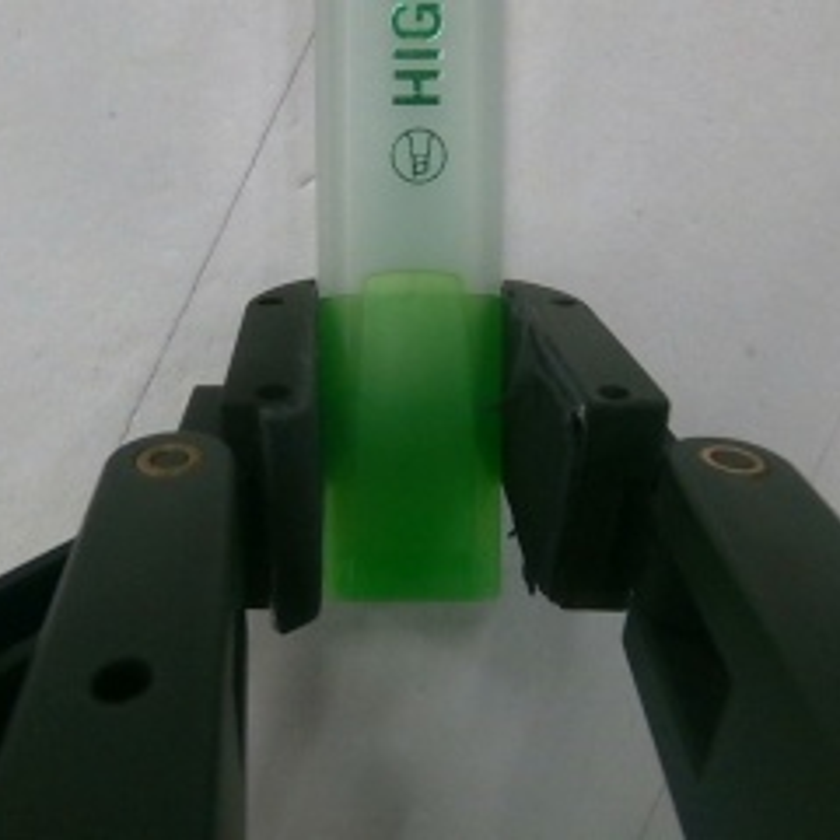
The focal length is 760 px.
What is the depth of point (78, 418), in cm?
11.1
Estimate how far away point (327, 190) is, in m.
0.10
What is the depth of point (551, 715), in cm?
11.0
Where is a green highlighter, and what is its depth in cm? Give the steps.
Location: (404, 54)
Edge pixels: (323, 301), (498, 301)
Span in the image = 498 - 323 = 175 px
Actual span ≈ 2.2 cm
Depth = focal length * actual span / span in the image = 760 * 2.2 / 175 = 9.6 cm
